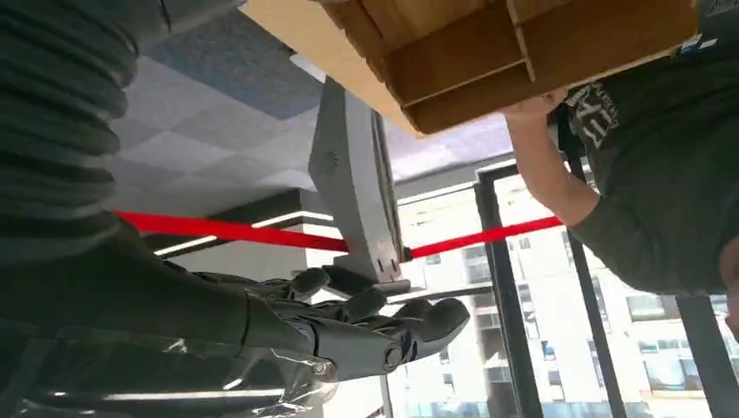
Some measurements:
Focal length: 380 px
The z-distance from the camera to point column 287, row 198 is 3.58 m.
In this image, the depth of point column 437, row 221 is roughly 3.97 m.
Measured from the camera, point column 476, row 25 is 0.28 m away.
The range from the camera to point column 244, row 111 is 2.06 m.
In terms of distance to the camera, between point column 384, row 22 and point column 493, row 201 the larger belongs to point column 493, row 201.
